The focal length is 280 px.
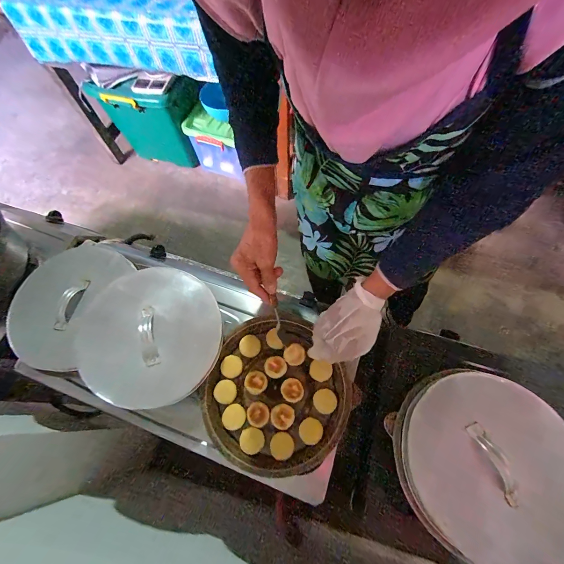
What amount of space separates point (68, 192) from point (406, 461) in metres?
1.894

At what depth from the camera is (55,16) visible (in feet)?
2.937

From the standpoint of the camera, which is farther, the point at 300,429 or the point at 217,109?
the point at 217,109

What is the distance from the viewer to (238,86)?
38.0 cm

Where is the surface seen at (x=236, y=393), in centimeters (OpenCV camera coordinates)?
(-8.3, 20.4, 51.1)

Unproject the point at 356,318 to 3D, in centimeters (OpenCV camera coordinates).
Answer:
(10.9, 5.4, 41.0)

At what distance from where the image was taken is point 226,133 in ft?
4.145

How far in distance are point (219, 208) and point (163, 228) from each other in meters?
0.307

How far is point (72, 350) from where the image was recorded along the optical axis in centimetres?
49.6

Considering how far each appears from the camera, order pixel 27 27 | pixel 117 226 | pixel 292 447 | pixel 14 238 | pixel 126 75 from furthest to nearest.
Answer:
pixel 117 226 → pixel 126 75 → pixel 27 27 → pixel 14 238 → pixel 292 447

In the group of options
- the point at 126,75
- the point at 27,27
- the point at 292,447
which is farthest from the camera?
the point at 126,75

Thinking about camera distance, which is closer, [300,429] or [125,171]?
[300,429]

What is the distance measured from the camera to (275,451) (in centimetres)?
47.4

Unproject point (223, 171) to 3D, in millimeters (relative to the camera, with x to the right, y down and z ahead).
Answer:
(-310, -587, 1486)

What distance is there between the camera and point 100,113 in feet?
4.335

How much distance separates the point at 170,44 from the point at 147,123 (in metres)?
0.559

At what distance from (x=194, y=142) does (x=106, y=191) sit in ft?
1.783

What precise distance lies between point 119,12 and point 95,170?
0.822 metres

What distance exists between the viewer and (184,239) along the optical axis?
1417mm

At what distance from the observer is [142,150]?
4.995ft

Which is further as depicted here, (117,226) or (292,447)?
(117,226)

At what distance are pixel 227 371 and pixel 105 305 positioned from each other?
270mm

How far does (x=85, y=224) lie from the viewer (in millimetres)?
1353
